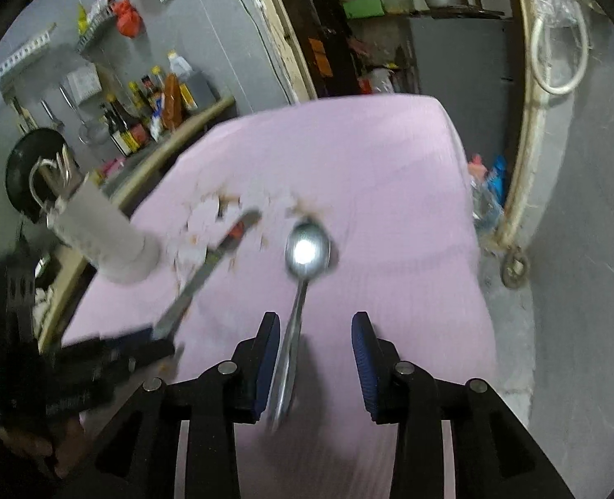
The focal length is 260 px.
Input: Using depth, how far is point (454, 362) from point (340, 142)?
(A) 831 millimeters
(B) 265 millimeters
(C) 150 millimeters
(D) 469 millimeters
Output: B
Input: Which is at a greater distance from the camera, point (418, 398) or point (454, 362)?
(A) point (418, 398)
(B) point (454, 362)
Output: B
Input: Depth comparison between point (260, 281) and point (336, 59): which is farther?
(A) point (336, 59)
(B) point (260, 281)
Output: A
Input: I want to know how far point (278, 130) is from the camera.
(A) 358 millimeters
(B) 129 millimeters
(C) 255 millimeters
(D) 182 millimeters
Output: A
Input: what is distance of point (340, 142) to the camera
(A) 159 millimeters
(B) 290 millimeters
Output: B
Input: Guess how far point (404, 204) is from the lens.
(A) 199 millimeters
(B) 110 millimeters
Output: A
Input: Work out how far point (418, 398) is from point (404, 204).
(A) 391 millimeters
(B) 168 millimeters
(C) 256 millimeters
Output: B
